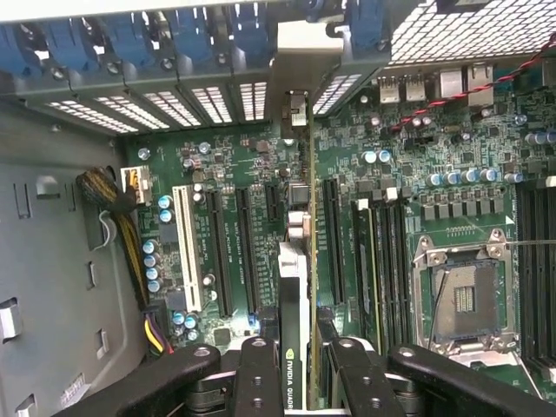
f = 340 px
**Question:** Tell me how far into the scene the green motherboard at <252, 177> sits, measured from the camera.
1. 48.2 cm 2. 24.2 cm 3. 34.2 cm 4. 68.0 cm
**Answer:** 2.

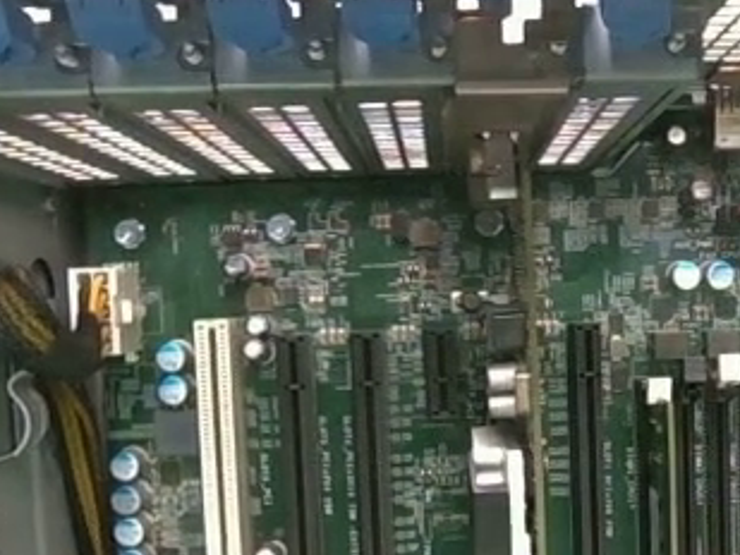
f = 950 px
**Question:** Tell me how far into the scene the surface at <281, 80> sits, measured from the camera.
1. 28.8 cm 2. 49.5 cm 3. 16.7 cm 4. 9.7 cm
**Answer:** 3.

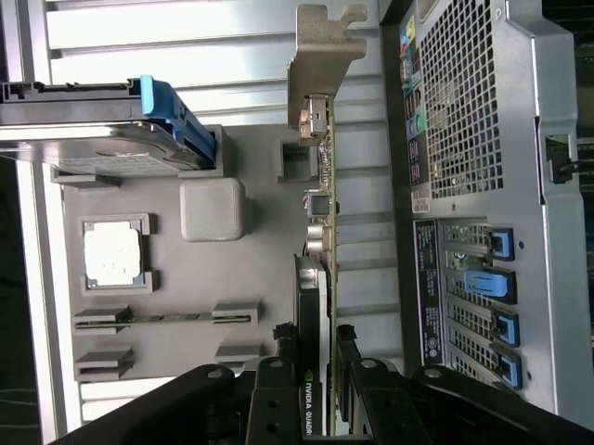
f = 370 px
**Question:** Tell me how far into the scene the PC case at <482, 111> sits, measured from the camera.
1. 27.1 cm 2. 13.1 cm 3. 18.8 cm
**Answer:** 3.

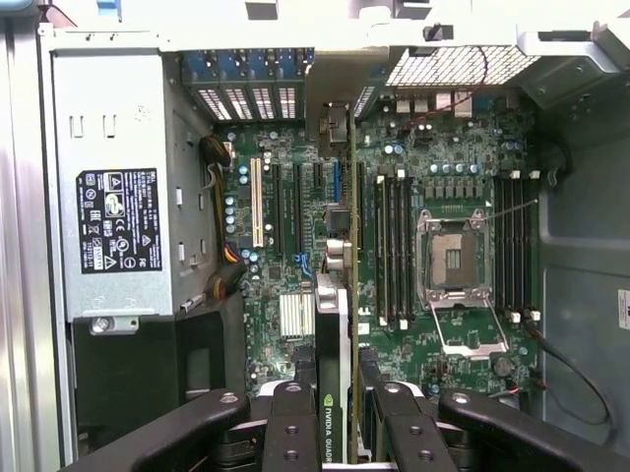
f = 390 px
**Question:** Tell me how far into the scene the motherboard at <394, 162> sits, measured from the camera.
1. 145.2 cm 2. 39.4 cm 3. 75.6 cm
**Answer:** 2.

